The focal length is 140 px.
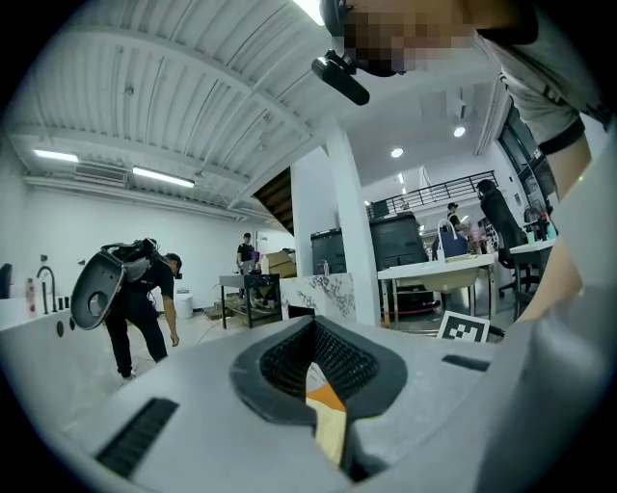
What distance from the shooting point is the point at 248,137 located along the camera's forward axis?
6.230ft

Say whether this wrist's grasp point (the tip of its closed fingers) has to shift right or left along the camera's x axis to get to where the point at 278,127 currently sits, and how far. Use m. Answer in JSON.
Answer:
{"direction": "left", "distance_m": 0.459}

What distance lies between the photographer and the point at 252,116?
1550 millimetres

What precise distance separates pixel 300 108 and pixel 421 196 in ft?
22.067

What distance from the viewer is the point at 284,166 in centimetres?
235.2

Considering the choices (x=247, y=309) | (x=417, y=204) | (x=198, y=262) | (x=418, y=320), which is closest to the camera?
(x=418, y=320)

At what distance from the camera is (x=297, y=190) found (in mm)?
2185

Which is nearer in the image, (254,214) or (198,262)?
(198,262)

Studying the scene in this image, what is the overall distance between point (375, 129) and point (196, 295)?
6941 mm

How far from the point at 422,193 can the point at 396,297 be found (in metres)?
7.093

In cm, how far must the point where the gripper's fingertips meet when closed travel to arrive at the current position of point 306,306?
95.6

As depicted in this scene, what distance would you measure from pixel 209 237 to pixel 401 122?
6588mm

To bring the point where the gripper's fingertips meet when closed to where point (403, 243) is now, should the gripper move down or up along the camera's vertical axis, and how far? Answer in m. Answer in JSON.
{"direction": "up", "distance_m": 0.054}

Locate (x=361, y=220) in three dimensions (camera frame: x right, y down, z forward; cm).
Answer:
(47.2, -20.9, 125.0)

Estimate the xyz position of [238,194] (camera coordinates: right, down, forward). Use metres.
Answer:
(-1.619, -1.147, 3.098)

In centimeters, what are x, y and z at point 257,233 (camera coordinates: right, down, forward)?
(-170.4, -33.0, 475.6)

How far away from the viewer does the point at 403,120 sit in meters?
3.146

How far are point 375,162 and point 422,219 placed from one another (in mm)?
3422

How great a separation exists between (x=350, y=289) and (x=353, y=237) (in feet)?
1.519

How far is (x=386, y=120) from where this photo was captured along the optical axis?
3250 millimetres

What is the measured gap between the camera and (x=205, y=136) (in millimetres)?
1664

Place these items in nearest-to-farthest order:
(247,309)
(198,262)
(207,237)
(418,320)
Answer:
1. (418,320)
2. (247,309)
3. (198,262)
4. (207,237)

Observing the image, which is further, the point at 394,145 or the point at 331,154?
the point at 394,145

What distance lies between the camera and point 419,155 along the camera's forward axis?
4635 mm

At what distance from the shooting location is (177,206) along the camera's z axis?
2.775 m

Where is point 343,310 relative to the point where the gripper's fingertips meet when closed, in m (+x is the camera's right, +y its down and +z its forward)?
(0.262, 0.463, 0.928)
